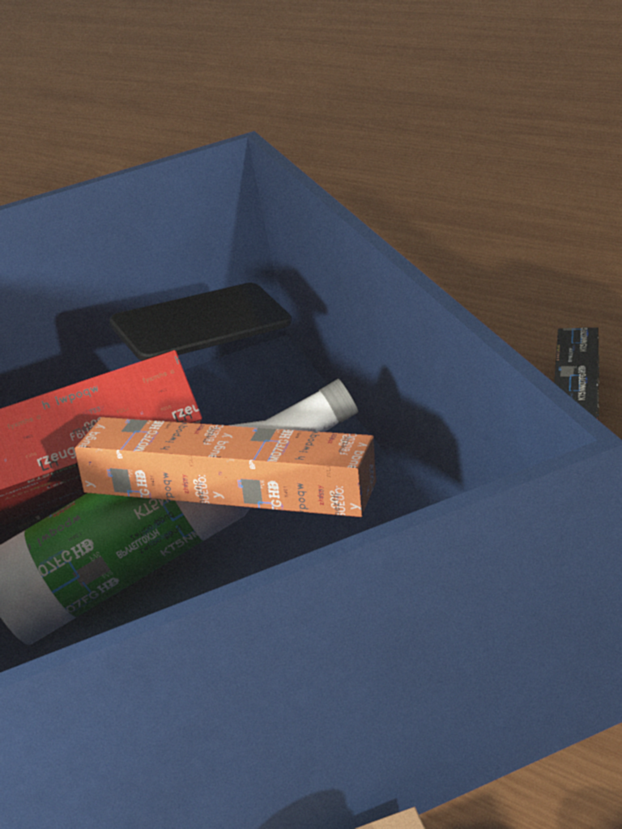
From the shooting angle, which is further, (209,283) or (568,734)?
(209,283)

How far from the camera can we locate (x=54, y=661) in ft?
1.803

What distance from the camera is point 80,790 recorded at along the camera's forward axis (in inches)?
23.26

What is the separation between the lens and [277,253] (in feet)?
3.709

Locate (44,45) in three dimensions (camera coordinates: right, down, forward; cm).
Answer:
(-53.2, -73.7, 231.6)

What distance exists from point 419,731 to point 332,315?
44.7 centimetres

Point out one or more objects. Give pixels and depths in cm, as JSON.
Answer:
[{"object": "box", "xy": [229, 465], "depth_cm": 78.3}, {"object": "bottle", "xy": [122, 537], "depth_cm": 83.9}]

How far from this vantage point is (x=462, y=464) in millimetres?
836

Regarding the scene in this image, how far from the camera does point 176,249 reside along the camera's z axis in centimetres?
111.5

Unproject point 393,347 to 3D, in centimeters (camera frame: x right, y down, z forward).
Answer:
(6.3, -5.2, 89.5)

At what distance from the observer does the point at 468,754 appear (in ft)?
2.285

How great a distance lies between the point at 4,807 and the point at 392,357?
46.0 centimetres

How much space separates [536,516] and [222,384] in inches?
22.53

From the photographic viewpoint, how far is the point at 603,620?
0.683 meters

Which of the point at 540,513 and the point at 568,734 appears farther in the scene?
the point at 568,734

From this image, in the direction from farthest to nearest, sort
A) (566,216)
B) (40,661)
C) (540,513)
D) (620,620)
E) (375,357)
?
(566,216) > (375,357) > (620,620) > (540,513) > (40,661)

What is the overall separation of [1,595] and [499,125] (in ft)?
3.435

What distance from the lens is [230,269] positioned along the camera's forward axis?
1.147 m
